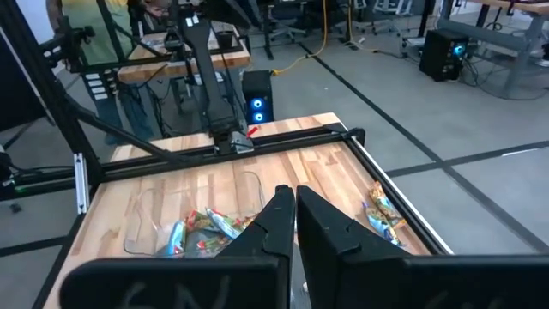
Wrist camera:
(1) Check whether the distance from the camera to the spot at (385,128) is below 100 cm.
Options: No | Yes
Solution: No
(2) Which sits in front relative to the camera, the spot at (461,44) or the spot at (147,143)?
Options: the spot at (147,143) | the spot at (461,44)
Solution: the spot at (147,143)
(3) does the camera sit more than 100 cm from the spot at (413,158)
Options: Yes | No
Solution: Yes
